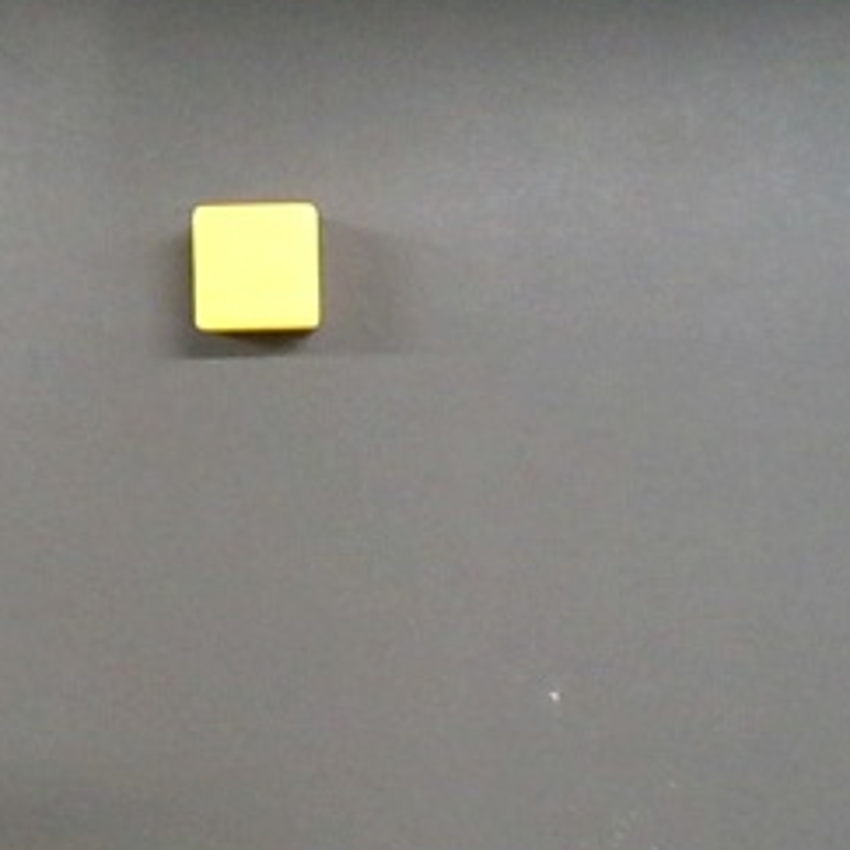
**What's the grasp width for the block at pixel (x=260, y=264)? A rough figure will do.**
around 53 millimetres

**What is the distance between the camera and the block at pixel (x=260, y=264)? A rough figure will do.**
around 545 millimetres

